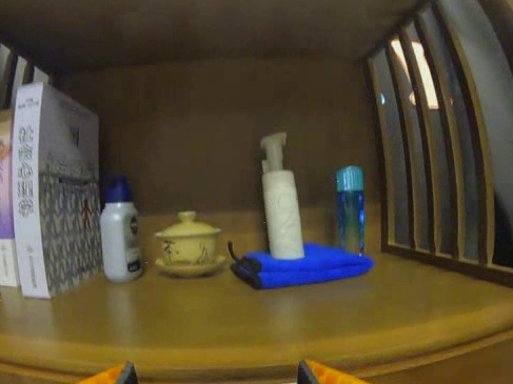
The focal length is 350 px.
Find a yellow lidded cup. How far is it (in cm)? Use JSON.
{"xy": [189, 243], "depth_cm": 38.4}
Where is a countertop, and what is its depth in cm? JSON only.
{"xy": [217, 319], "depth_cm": 25.0}
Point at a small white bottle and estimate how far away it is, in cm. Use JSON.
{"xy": [120, 235], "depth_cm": 37.0}
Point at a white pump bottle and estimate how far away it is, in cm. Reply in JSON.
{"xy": [281, 203], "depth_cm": 42.4}
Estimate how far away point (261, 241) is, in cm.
50.9
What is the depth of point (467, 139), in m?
0.281
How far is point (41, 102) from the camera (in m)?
0.300
